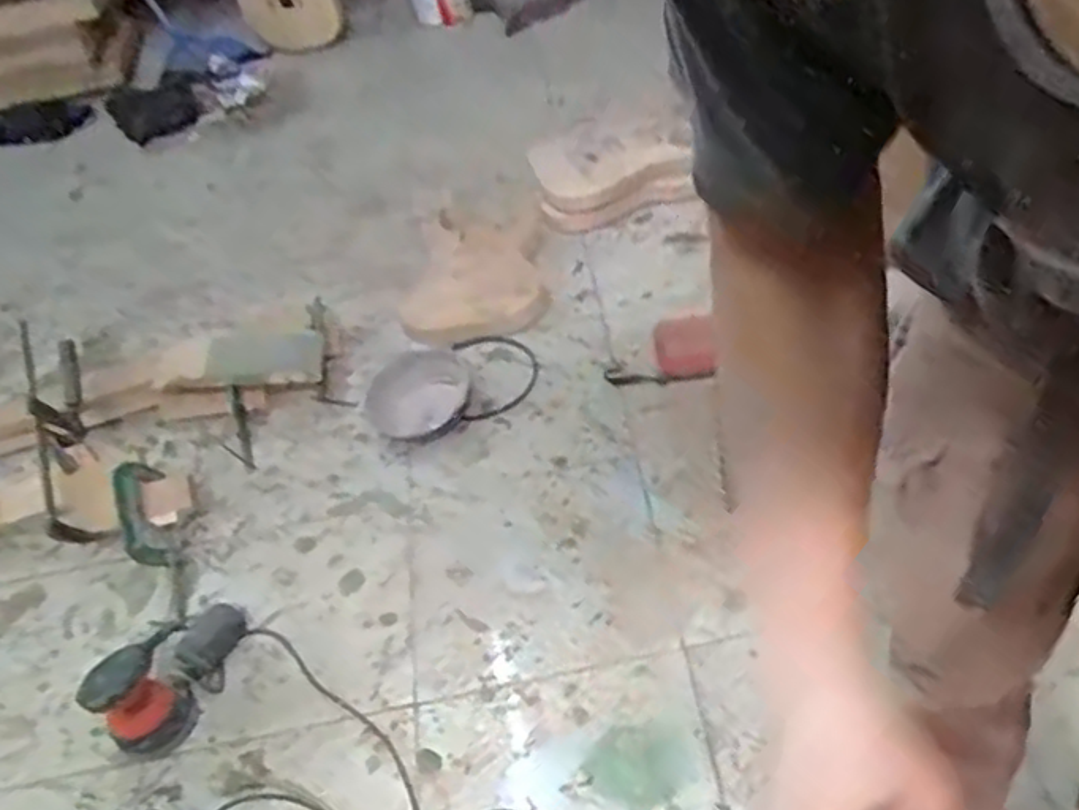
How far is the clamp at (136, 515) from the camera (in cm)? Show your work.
Opposite edges: (136, 461), (147, 566)
Actual size ~ 16.9 cm
Size in the image = sqrt((147 - 136)**2 + (566 - 461)**2) = 106 px
Focal length ~ 920 px
Depth = focal length * actual size / size in the image = 920 * 16.9 / 106 = 146.7 cm
